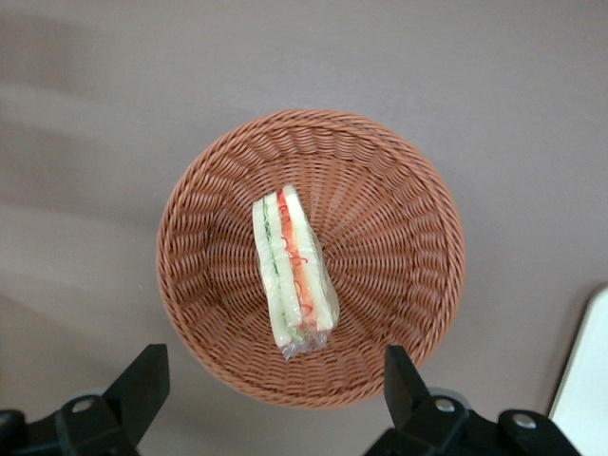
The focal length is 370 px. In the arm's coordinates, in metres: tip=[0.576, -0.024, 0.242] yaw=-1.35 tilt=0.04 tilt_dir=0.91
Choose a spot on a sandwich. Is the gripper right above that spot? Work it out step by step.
Sandwich: at (294, 273)
Going straight down, the gripper lands at: (295, 274)
Offset right in the image ≈ -0.001 m
Offset up in the image ≈ 0.000 m
Image right, in the arm's axes = (cos(yaw), sin(yaw)) = (cos(-1.35), sin(-1.35)) = (0.219, -0.976)
Image up, in the arm's axes = (-sin(yaw), cos(yaw)) = (0.976, 0.219)
Move = offset right × image right + offset up × image up = -0.001 × (0.219, -0.976) + 0.000 × (0.976, 0.219) = (0.000, 0.001) m
New position = tip + move = (0.576, -0.024) + (0.000, 0.001) = (0.576, -0.023) m
Length of the move = √(0.000² + 0.001²) = 0.001 m
Lined up (within 0.02 m)? 0.001 < 0.02, so yes
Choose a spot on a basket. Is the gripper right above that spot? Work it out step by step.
Basket: at (418, 223)
Going straight down, the gripper lands at: (295, 274)
Offset right in the image ≈ 0.121 m
Offset up in the image ≈ 0.032 m
Image right, in the arm's axes = (cos(yaw), sin(yaw)) = (cos(-1.35), sin(-1.35)) = (0.219, -0.976)
Image up, in the arm's axes = (-sin(yaw), cos(yaw)) = (0.976, 0.219)
Move = offset right × image right + offset up × image up = 0.121 × (0.219, -0.976) + 0.032 × (0.976, 0.219) = (0.058, -0.111) m
New position = tip + move = (0.576, -0.024) + (0.058, -0.111) = (0.634, -0.135) m
Length of the move = √(0.058² + (-0.111)²) = 0.125 m
Lined up (within 0.02 m)? 0.125 ≥ 0.02, so no
